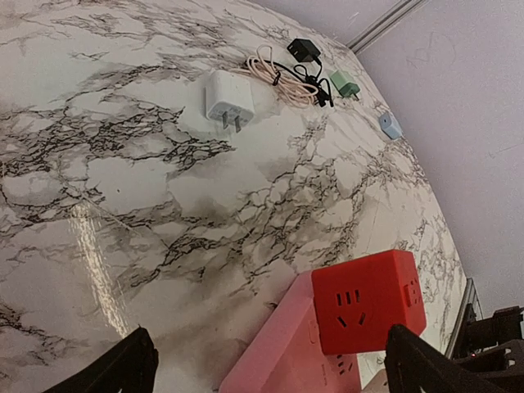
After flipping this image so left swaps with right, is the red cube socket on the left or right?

Left

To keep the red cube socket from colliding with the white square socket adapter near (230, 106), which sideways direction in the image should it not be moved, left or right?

Left

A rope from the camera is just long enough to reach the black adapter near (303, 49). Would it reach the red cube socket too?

Yes

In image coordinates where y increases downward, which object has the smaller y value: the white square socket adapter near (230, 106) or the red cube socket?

The white square socket adapter

